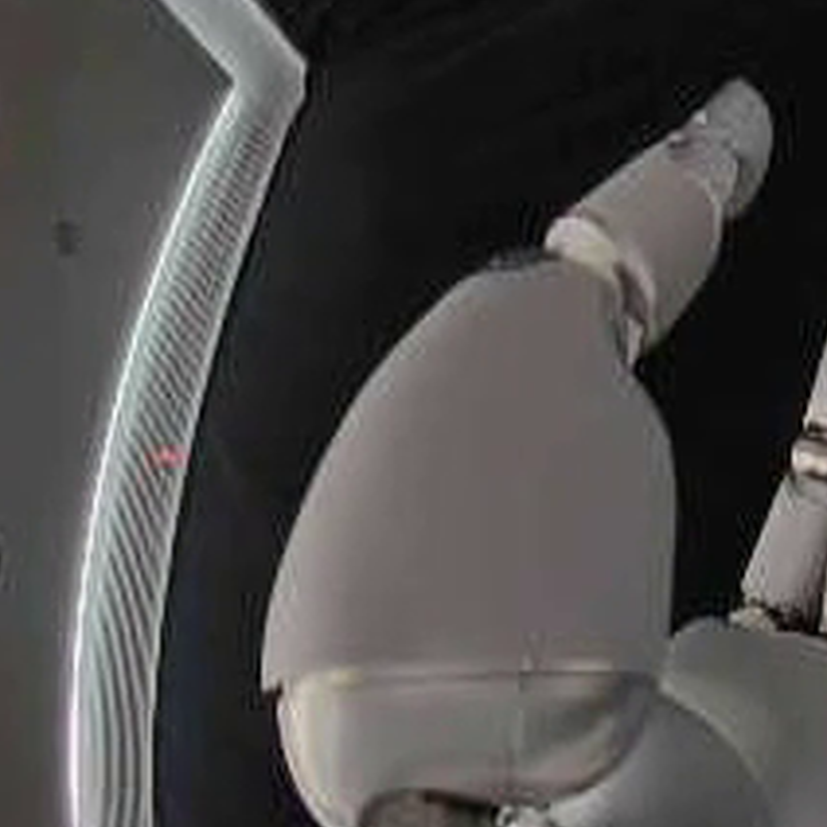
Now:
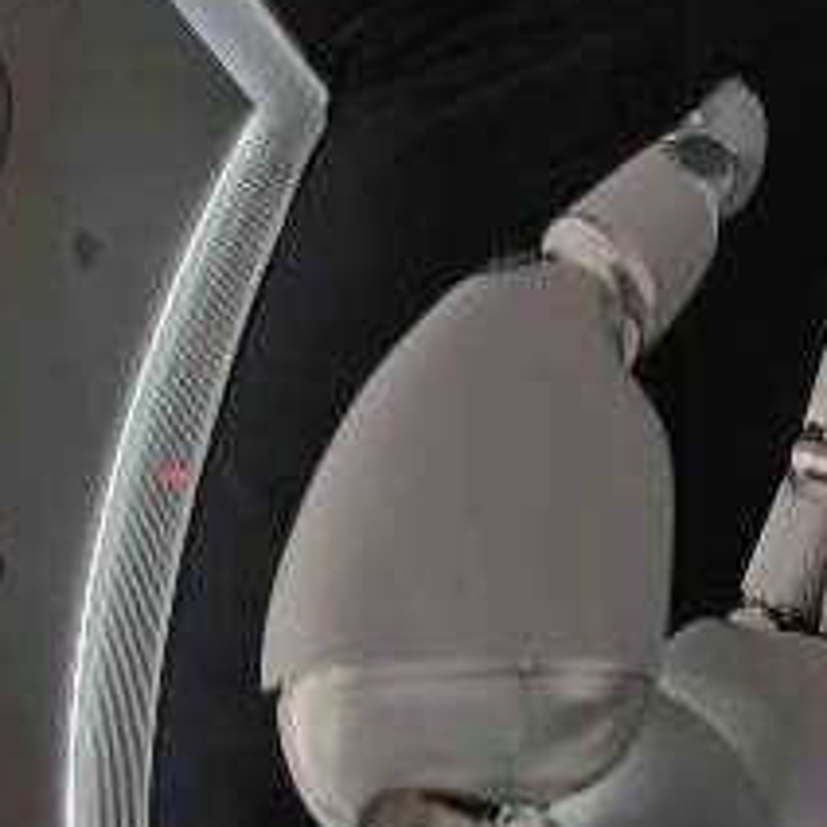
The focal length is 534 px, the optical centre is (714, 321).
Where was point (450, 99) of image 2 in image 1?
[427, 62]
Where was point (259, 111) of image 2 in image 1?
[237, 86]
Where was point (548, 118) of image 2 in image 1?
[523, 75]
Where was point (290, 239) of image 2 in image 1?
[273, 213]
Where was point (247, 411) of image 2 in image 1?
[236, 387]
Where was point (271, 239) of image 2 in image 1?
[252, 216]
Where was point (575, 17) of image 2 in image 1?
out of view
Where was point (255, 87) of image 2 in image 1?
[233, 63]
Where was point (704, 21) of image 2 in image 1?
out of view
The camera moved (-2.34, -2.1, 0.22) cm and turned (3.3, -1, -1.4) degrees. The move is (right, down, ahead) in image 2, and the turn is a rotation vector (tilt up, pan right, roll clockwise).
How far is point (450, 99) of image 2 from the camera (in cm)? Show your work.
Match in image 1: (427, 62)
Lens distortion: too large to triangulate
Depth by eye ≈ 123.3 cm
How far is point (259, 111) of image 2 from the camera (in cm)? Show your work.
Match in image 1: (237, 86)
Lens distortion: too large to triangulate
Depth by eye ≈ 120.6 cm
